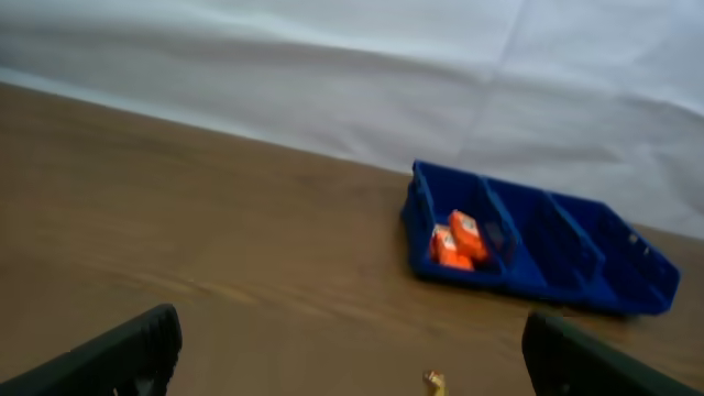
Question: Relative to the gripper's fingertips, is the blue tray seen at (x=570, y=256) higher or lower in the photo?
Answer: higher

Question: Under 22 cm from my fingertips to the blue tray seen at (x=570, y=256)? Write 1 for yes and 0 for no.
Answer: 0

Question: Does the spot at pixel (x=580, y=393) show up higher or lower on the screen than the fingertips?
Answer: lower

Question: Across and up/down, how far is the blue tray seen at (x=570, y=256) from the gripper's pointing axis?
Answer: right by 25.1 cm / down by 17.6 cm

